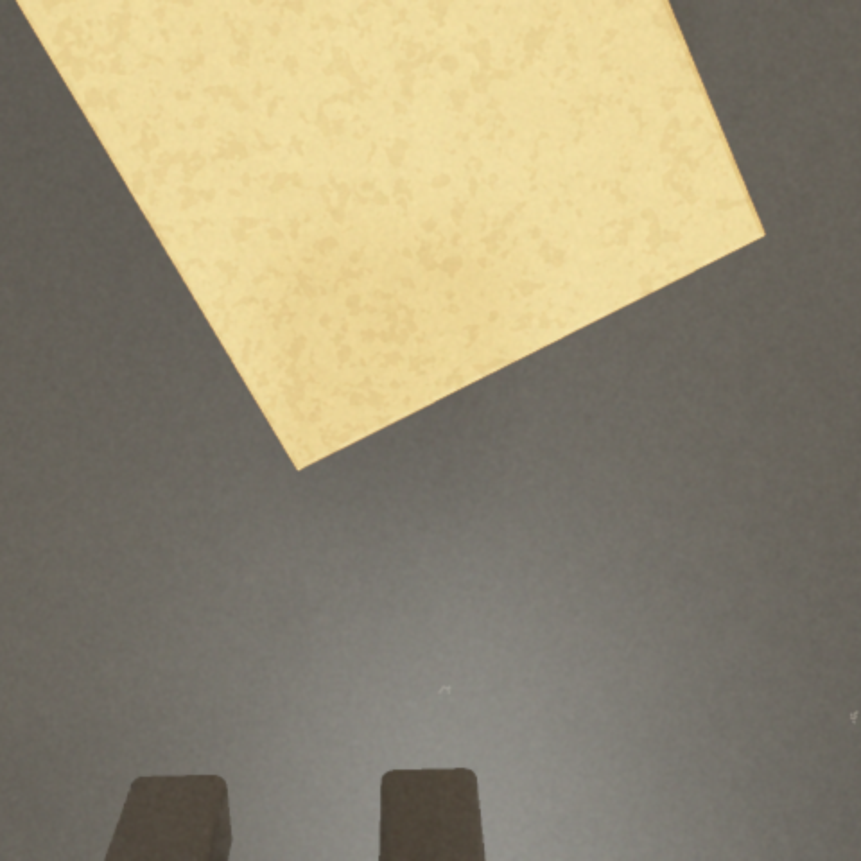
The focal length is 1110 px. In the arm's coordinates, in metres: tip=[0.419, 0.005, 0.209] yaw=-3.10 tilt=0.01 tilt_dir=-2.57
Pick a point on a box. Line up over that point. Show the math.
Box: at (402, 180)
Spot straight below the gripper: (351, 392)
Error right in the picture ≈ 0.011 m
Error up in the picture ≈ 0.046 m
Picture right, in the arm's axes = (cos(yaw), sin(yaw)) = (cos(-3.10), sin(-3.10)) = (-0.999, -0.042)
Picture up, in the arm's axes = (-sin(yaw), cos(yaw)) = (0.042, -0.999)
Move = error right × picture right + error up × picture up = 0.011 × (-0.999, -0.042) + 0.046 × (0.042, -0.999) = (-0.009, -0.046) m
Target = tip + move = (0.419, 0.005) + (-0.009, -0.046) = (0.410, -0.041) m
Length of the move = √((-0.009)² + (-0.046)²) = 0.047 m
Lined up to begin with (within 0.02 m)? 0.047 ≥ 0.02, so no
